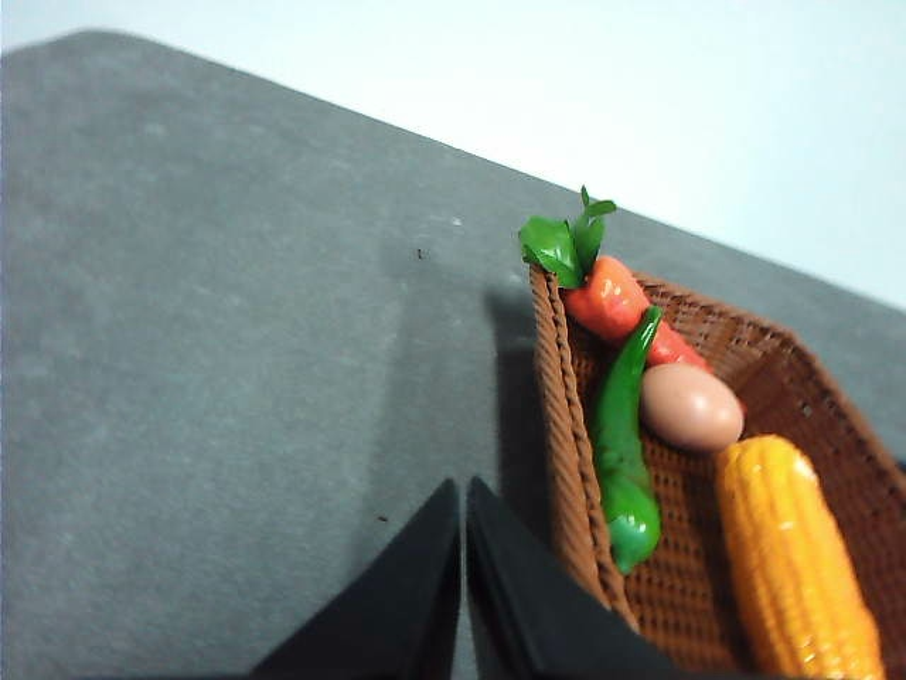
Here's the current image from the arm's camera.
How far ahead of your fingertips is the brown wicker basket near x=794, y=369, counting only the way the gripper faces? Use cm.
27.6 cm forward.
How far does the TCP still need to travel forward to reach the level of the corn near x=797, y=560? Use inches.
The corn near x=797, y=560 is 4.1 in ahead.
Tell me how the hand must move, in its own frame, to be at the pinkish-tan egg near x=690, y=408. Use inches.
The hand-frame displacement from the fingertips to the pinkish-tan egg near x=690, y=408 is 4.7 in to the right, 3.3 in down and 8.1 in forward.
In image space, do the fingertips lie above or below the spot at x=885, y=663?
The fingertips appear above the spot at x=885, y=663 in the shot.
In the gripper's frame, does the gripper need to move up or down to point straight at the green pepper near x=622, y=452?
To aim directly at the green pepper near x=622, y=452, the end effector must shift, in its own frame, down.
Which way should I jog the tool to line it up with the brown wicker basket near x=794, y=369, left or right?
My answer: right.
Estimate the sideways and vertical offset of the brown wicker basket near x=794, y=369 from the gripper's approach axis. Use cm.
You'd move 21.1 cm to the right and 9.1 cm down.
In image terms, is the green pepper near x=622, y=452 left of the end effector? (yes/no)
No.
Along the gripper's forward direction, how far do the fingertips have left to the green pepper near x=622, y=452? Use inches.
The green pepper near x=622, y=452 is 6.1 in ahead.
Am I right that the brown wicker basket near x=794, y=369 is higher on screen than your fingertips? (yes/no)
Yes.
